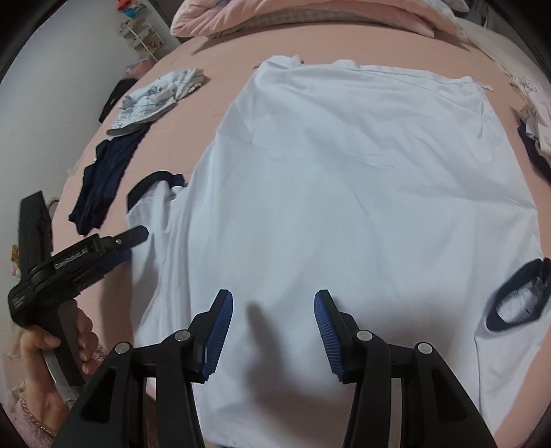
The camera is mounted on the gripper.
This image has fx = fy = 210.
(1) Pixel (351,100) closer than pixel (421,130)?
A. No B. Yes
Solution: A
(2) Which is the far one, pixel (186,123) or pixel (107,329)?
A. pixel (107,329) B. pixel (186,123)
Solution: B
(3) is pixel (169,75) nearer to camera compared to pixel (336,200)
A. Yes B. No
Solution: B
